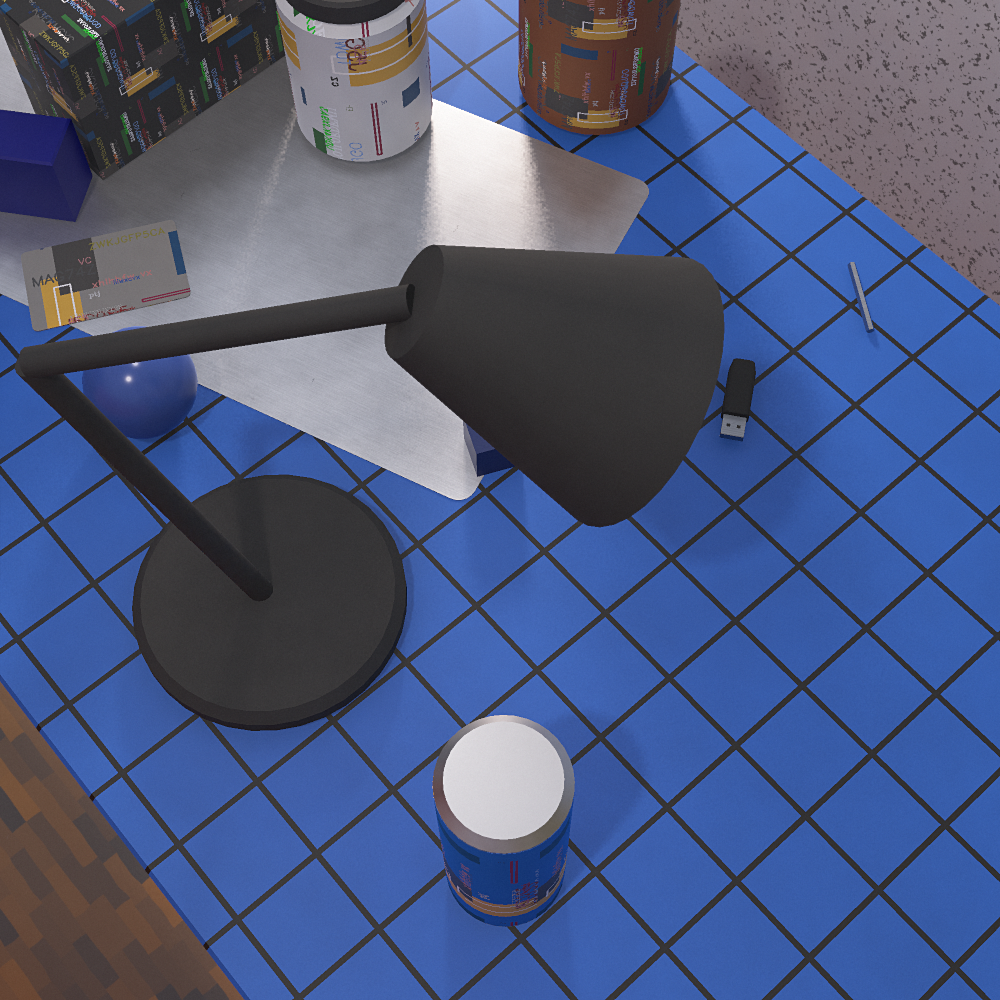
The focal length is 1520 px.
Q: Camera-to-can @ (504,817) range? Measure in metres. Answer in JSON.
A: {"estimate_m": 0.557}
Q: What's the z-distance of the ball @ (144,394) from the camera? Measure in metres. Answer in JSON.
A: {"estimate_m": 0.742}
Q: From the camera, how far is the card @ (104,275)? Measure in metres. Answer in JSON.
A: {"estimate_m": 0.833}
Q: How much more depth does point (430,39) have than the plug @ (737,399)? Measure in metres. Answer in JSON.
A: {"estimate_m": 0.130}
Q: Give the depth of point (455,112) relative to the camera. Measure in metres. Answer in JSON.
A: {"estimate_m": 0.885}
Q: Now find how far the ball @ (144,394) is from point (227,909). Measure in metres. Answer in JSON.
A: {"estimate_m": 0.248}
